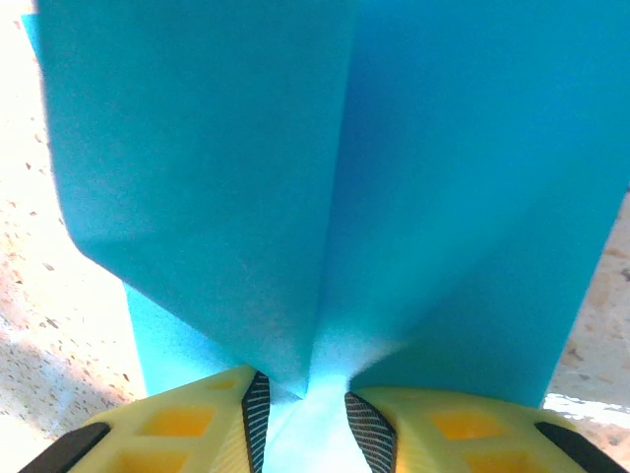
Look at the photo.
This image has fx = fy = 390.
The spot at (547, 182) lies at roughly 5.4 cm from the camera.
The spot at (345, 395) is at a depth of 8.4 cm.
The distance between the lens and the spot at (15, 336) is 17.0 cm.
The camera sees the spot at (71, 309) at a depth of 14.1 cm.
